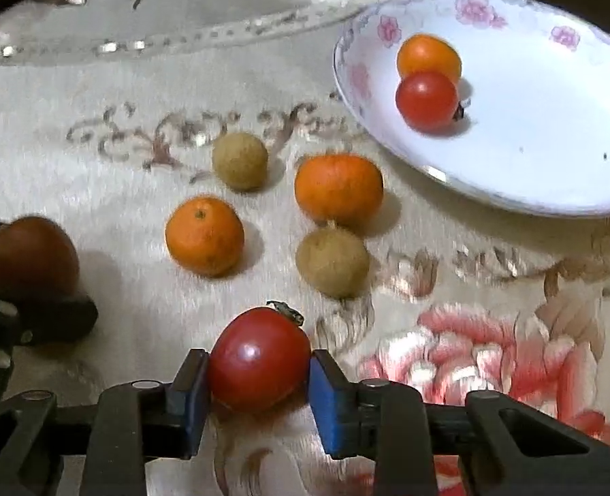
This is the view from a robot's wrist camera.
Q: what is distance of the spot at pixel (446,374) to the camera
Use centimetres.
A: 16.6 cm.
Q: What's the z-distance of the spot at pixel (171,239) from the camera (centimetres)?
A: 18.6 cm.
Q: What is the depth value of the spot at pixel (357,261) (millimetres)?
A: 178 mm.
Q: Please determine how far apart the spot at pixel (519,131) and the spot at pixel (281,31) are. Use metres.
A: 0.159 m.
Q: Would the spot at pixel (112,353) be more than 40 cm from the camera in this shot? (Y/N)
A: N.
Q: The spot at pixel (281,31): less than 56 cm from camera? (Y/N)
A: Y.
